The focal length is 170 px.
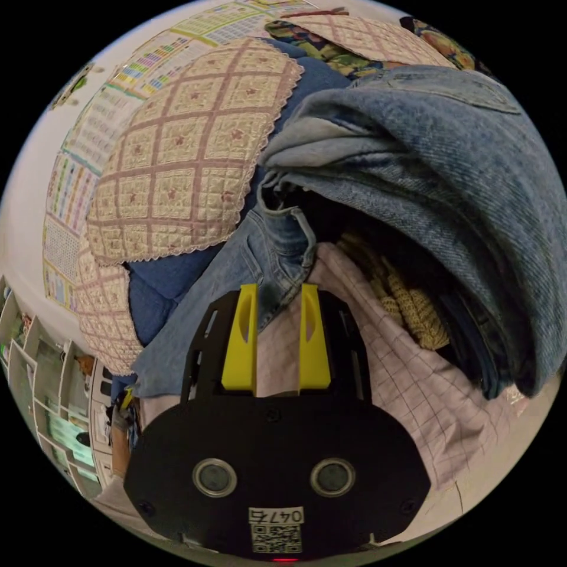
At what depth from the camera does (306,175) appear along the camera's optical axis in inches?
4.56

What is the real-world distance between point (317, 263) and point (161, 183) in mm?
493

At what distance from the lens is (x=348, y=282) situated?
0.500 feet

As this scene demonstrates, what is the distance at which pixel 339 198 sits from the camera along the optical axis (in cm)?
9.7

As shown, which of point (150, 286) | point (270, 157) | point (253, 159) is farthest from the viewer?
point (150, 286)

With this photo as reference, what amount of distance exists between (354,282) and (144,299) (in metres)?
0.780

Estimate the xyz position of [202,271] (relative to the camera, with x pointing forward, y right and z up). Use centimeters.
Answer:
(53.3, -29.0, 5.7)

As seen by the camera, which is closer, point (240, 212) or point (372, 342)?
point (372, 342)

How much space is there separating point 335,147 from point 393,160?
34mm

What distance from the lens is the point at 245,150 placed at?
12.52 inches

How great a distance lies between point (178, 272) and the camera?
491 millimetres

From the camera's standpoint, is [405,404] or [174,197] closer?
[405,404]

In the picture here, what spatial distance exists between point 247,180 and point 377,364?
446 mm

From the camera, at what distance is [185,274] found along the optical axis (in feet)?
1.664

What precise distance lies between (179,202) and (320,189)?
17.23 inches

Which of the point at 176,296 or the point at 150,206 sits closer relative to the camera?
the point at 150,206

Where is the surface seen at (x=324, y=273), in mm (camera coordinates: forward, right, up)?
(186, 44, 17)

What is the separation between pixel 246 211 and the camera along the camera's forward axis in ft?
1.376

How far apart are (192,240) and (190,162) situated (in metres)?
0.223

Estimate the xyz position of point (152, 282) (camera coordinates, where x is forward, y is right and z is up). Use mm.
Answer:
(520, -522, 25)

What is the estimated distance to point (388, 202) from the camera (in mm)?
70

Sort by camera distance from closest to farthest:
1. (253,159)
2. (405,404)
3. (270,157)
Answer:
1. (405,404)
2. (270,157)
3. (253,159)

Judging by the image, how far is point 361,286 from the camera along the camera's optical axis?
14.0 cm
